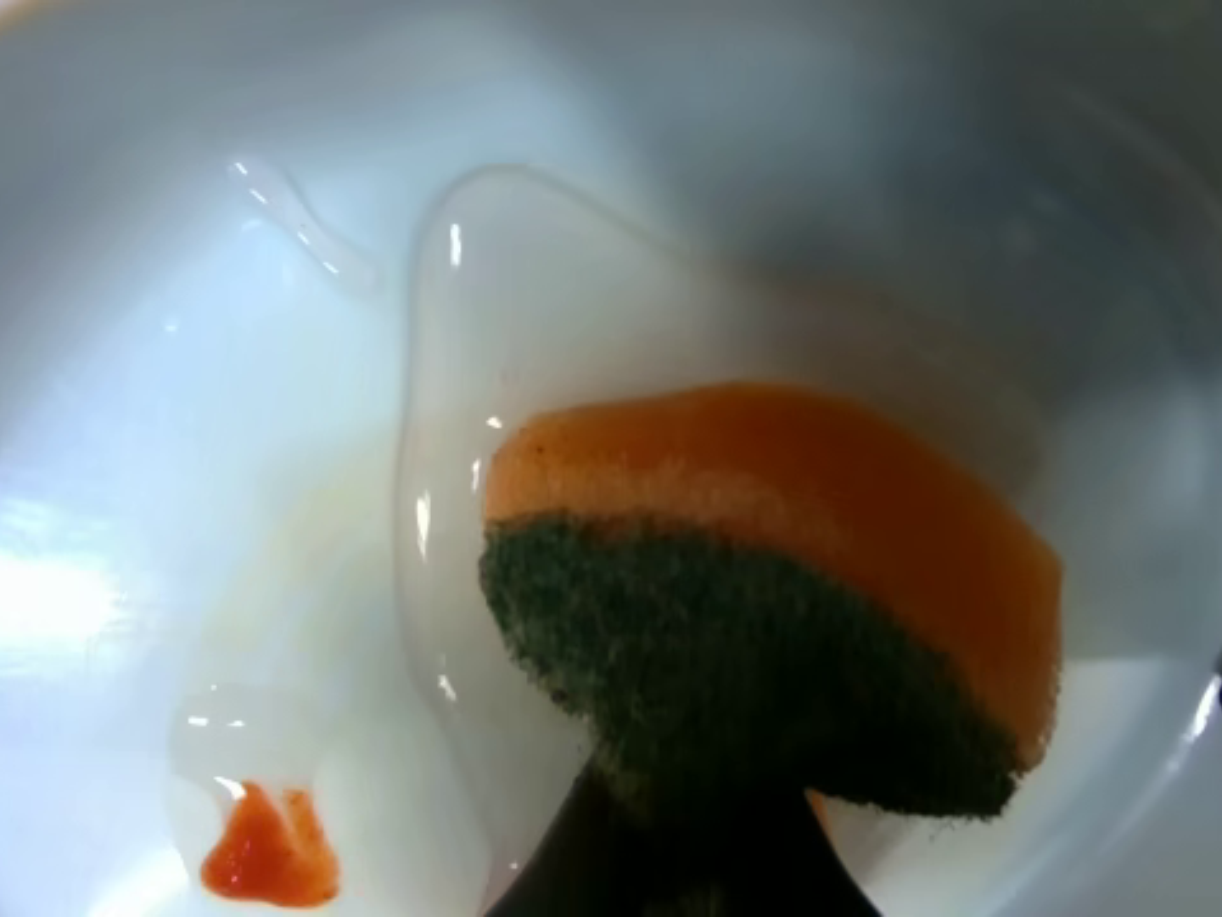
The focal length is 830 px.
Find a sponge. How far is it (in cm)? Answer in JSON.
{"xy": [772, 589], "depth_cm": 9.1}
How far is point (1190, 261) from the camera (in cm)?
9.7
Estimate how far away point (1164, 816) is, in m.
0.127
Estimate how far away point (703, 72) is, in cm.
7.8
